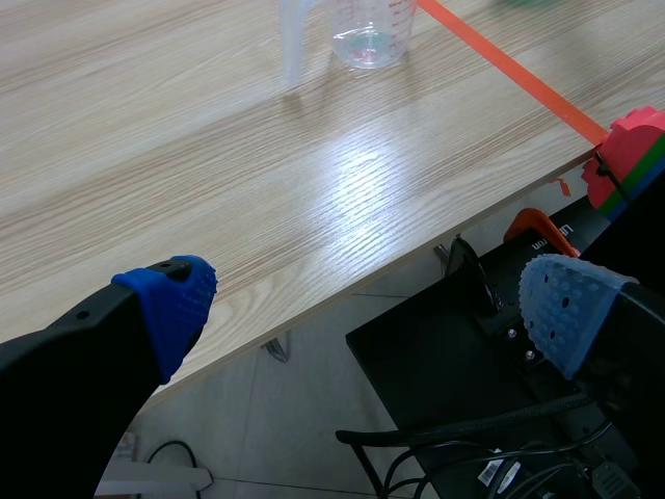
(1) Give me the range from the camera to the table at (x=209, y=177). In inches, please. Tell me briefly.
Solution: The z-distance from the camera to the table at (x=209, y=177) is 13.2 in.
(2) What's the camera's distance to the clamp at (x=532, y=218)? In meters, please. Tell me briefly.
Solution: The clamp at (x=532, y=218) is at a depth of 0.535 m.
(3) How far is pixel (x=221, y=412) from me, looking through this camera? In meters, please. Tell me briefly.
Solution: The depth of pixel (x=221, y=412) is 0.956 m.
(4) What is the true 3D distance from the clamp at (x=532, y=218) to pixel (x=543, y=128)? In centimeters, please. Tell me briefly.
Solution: From the clamp at (x=532, y=218) to pixel (x=543, y=128) it is 22.1 cm.
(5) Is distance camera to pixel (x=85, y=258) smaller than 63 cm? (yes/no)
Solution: Yes
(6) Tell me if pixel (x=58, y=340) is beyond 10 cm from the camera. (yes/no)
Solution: No
